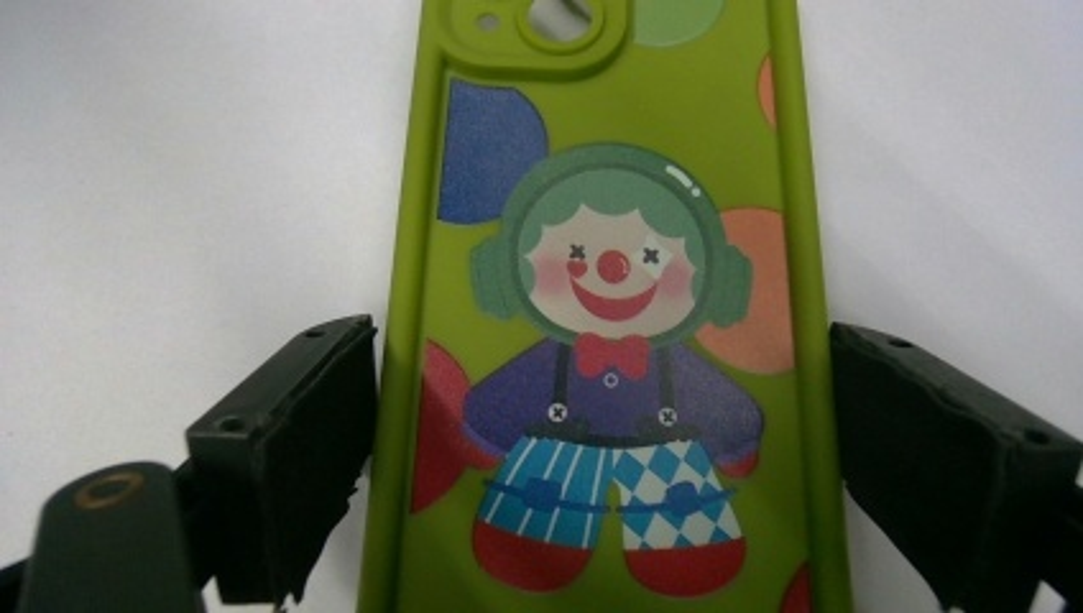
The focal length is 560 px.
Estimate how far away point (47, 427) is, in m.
0.100
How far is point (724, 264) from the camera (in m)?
0.096
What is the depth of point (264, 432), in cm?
6.0
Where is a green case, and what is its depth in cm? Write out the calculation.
Location: (606, 466)
Endpoints: (392, 306), (823, 306)
Size in pixels = 823 − 392 = 431 px
Real size ≈ 7.0 cm
Distance = focal length × real size / size in pixels = 560 × 7.0 / 431 = 9.1 cm
